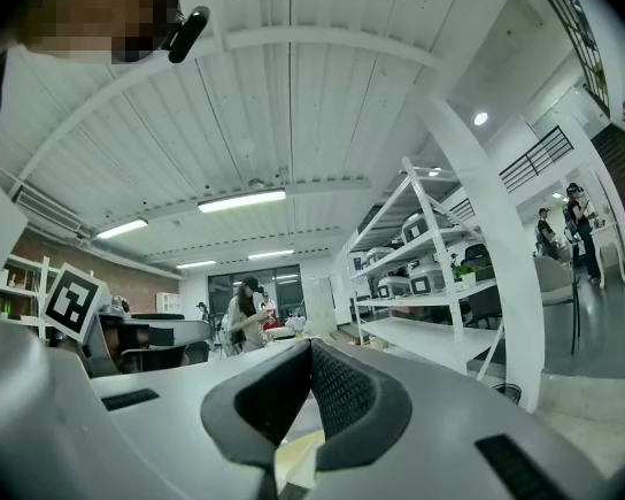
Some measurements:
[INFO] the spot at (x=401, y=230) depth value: 83.1 inches
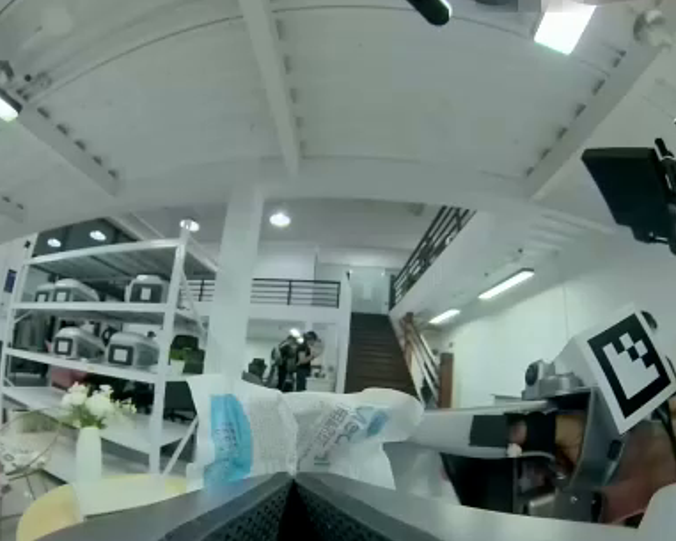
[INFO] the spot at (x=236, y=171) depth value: 91.2 inches
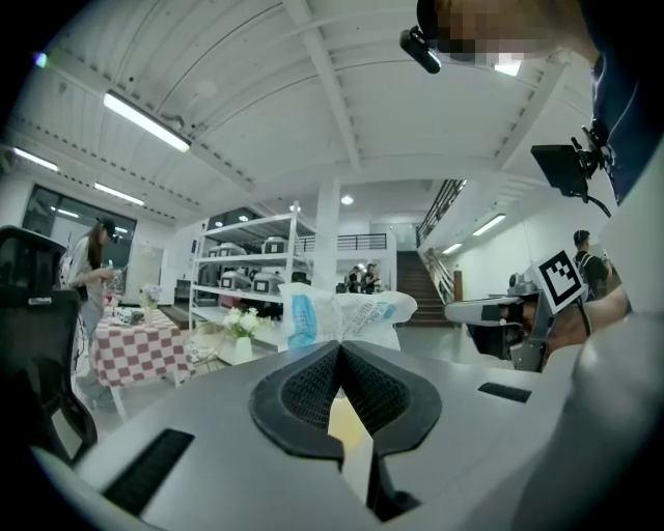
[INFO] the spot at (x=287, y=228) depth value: 73.3 inches
